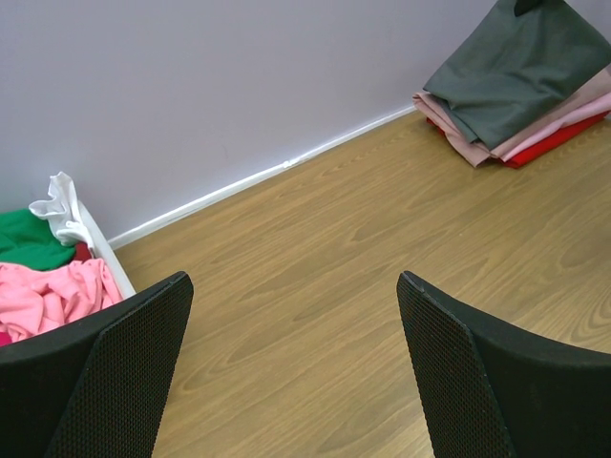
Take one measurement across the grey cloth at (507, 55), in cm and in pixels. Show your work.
Real size ≈ 18.8 cm
Endpoints: (480, 23), (552, 108)
Size in pixels = sqrt((552 - 480)^2 + (108 - 23)^2) = 111 px
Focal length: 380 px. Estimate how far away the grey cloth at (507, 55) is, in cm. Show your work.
Depth = focal length * real size / size in pixels = 380 * 18.8 / 111 = 64.4 cm
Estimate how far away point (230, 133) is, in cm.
66.3
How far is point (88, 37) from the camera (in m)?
0.482
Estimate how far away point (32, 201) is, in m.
0.564
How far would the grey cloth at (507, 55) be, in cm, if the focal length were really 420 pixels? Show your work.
Depth = focal length * real size / size in pixels = 420 * 18.8 / 111 = 71.1 cm
